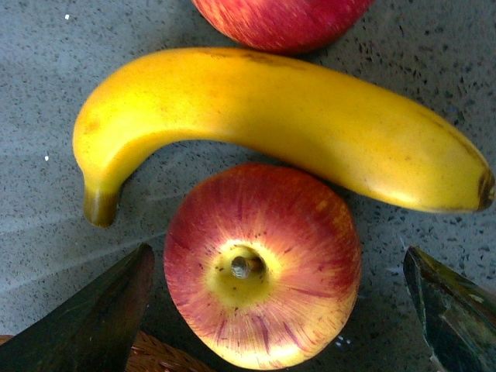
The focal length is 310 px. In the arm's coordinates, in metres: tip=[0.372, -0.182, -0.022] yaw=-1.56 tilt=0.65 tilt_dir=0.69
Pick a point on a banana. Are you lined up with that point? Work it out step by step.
Banana: at (342, 128)
Going straight down, the gripper lands at: (274, 255)
Error right in the image ≈ 0.019 m
Error up in the image ≈ 0.042 m
Image right, in the arm's axes = (cos(yaw), sin(yaw)) = (cos(-1.56), sin(-1.56)) = (0.011, -1.000)
Image up, in the arm's axes = (-sin(yaw), cos(yaw)) = (1.000, 0.011)
Move = error right · image right + error up · image up = 0.019 · (0.011, -1.000) + 0.042 · (1.000, 0.011) = (0.042, -0.019) m
New position = tip + move = (0.372, -0.182) + (0.042, -0.019) = (0.414, -0.201) m
Distance to move = √(0.042² + (-0.019)²) = 0.046 m
Lined up (within 0.02 m)? 0.046 ≥ 0.02, so no
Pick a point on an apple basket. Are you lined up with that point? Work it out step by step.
Apple basket: at (150, 356)
Going straight down, the gripper lands at: (274, 255)
Error right in the image ≈ -0.076 m
Error up in the image ≈ -0.068 m
Image right, in the arm's axes = (cos(yaw), sin(yaw)) = (cos(-1.56), sin(-1.56)) = (0.011, -1.000)
Image up, in the arm's axes = (-sin(yaw), cos(yaw)) = (1.000, 0.011)
Move = error right · image right + error up · image up = -0.076 · (0.011, -1.000) + (-0.068) · (1.000, 0.011) = (-0.069, 0.075) m
New position = tip + move = (0.372, -0.182) + (-0.069, 0.075) = (0.303, -0.107) m
Distance to move = √((-0.069)² + 0.075²) = 0.102 m
Lined up (within 0.02 m)? 0.102 ≥ 0.02, so no
